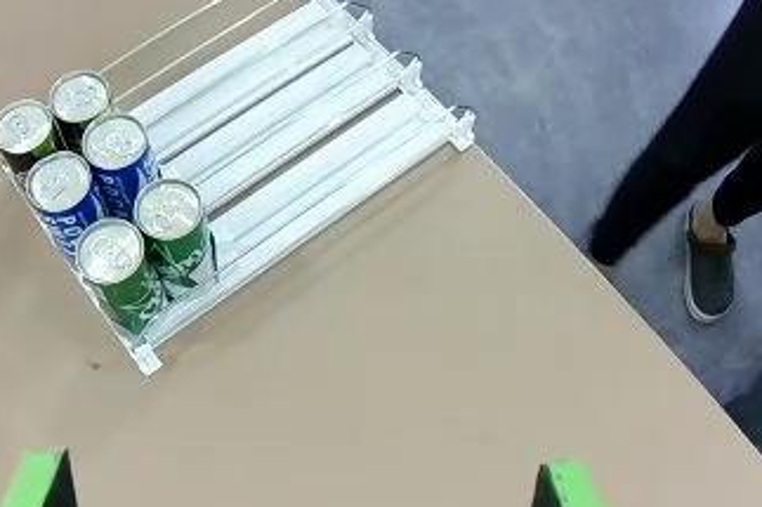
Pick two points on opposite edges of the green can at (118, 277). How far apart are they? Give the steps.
Real size ≈ 4.5 cm
Edge pixels: (94, 290), (149, 263)
Size in the image = √((149 - 94)² + (290 - 263)²) = 61 px
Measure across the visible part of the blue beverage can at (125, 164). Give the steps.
Real size ≈ 4.8 cm
Edge pixels: (96, 177), (152, 154)
Size in the image = √((152 - 96)² + (177 - 154)²) = 61 px
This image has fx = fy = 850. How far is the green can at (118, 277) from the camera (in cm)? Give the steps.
Distance from the camera = focal length · real size / size in the image = 850 · 4.5 / 61 = 62.7 cm
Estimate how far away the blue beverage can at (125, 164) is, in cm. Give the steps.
Distance from the camera = focal length · real size / size in the image = 850 · 4.8 / 61 = 66.9 cm
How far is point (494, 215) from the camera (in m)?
0.772
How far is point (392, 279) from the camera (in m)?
0.748
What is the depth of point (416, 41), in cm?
194.0
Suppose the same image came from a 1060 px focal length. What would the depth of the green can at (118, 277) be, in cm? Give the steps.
Distance from the camera = focal length · real size / size in the image = 1060 · 4.5 / 61 = 78.2 cm
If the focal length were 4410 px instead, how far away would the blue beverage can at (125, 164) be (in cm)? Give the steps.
Distance from the camera = focal length · real size / size in the image = 4410 · 4.8 / 61 = 347.0 cm
